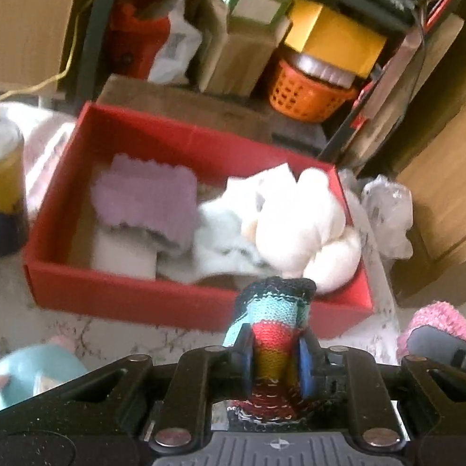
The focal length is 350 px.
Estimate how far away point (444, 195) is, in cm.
76.7
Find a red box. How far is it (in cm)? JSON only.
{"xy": [105, 130], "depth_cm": 31.1}
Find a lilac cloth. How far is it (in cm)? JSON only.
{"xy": [152, 196], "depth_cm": 31.3}
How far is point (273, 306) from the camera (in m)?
0.13
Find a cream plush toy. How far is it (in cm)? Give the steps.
Position in the image: (302, 234)
Endpoints: (278, 191), (335, 289)
Size in the image = sqrt((335 - 278)**2 + (289 - 191)**2) = 113 px
Real size ~ 10.1 cm
Distance from the camera = focal length * real size / size in the image = 350 * 10.1 / 113 = 31.3 cm
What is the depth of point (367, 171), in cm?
92.4
